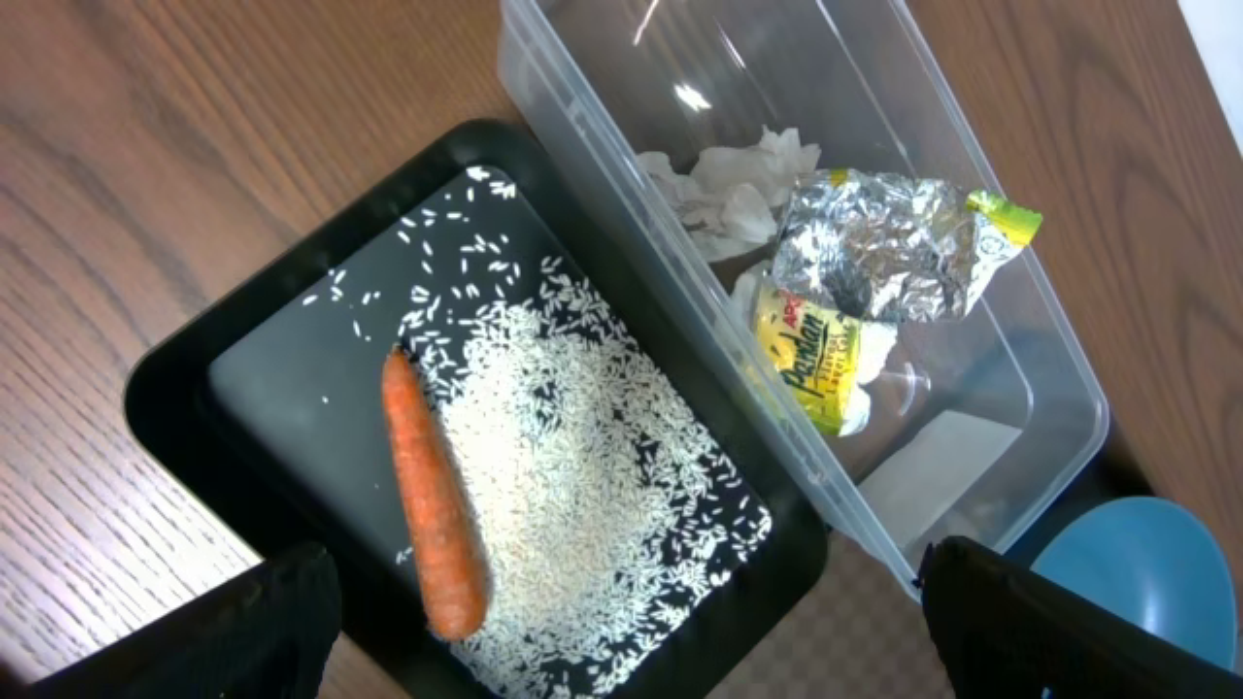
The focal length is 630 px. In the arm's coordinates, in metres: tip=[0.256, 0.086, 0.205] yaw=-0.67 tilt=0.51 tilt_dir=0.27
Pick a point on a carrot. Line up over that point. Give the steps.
Carrot: pixel (434, 501)
Where the gripper would land: (480, 400)
Offset right in the picture ≈ -0.021 m
Offset up in the picture ≈ -0.041 m
Picture right, in the arm's axes = (cos(yaw), sin(yaw)) = (cos(-0.67), sin(-0.67)) = (0.784, -0.621)
Picture up, in the arm's axes = (-sin(yaw), cos(yaw)) = (0.621, 0.784)
Move = offset right · picture right + offset up · picture up = -0.021 · (0.784, -0.621) + (-0.041) · (0.621, 0.784) = (-0.042, -0.019) m
Target = tip + move = (0.256, 0.086) + (-0.042, -0.019) = (0.214, 0.067) m
Length of the move = √((-0.042)² + (-0.019)²) = 0.046 m
Lined up before moving (within 0.02 m)? 0.046 ≥ 0.02, so no
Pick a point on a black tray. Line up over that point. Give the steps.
Black tray: pixel (261, 476)
Where the gripper would land: (480, 400)
Offset right in the picture ≈ -0.093 m
Offset up in the picture ≈ -0.032 m
Picture right, in the arm's axes = (cos(yaw), sin(yaw)) = (cos(-0.67), sin(-0.67)) = (0.784, -0.621)
Picture up, in the arm's axes = (-sin(yaw), cos(yaw)) = (0.621, 0.784)
Move = offset right · picture right + offset up · picture up = -0.093 · (0.784, -0.621) + (-0.032) · (0.621, 0.784) = (-0.093, 0.033) m
Target = tip + move = (0.256, 0.086) + (-0.093, 0.033) = (0.163, 0.119) m
Length of the move = √((-0.093)² + 0.033²) = 0.099 m
Lined up before moving (within 0.02 m)? 0.099 ≥ 0.02, so no
